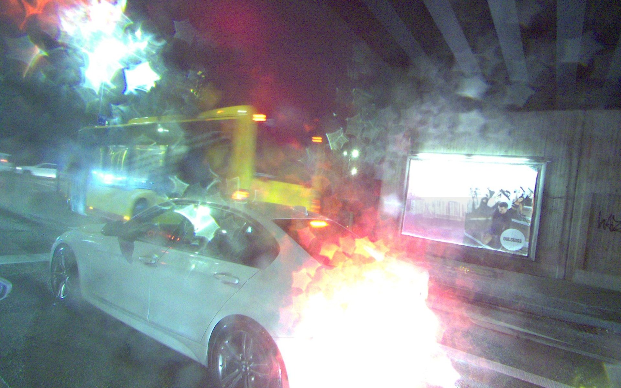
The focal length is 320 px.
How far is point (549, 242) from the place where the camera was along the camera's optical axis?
8.95 m

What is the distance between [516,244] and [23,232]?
1249 cm

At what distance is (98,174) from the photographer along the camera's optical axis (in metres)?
9.46

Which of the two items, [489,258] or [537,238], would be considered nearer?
[537,238]

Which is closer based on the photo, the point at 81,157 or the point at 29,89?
the point at 81,157

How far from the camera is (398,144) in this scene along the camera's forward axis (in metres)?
11.2

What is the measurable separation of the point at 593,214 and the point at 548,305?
408 cm

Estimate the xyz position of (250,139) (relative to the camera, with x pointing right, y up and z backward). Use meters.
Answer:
(-1.09, 1.08, -5.64)

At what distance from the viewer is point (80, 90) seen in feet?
76.6

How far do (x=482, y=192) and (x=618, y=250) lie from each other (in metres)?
3.45

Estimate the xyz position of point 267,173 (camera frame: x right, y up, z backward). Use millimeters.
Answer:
(-826, 531, -5948)

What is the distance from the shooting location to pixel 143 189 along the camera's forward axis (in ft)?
25.5

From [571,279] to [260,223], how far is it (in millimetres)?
9887

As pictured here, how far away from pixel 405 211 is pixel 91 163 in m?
9.90

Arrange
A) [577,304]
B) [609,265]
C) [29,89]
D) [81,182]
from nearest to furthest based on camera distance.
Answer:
1. [577,304]
2. [609,265]
3. [81,182]
4. [29,89]

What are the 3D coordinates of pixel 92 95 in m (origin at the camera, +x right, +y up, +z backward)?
(-16.37, 7.69, -23.74)

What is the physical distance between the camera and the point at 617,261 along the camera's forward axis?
825 cm

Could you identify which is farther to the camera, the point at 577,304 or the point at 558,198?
the point at 558,198

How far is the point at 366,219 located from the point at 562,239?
655 centimetres

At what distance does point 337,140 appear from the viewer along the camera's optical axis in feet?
124

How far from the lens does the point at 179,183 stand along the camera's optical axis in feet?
26.2

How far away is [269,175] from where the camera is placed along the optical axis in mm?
5975

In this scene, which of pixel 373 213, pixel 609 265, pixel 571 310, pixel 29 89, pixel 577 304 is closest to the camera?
pixel 571 310
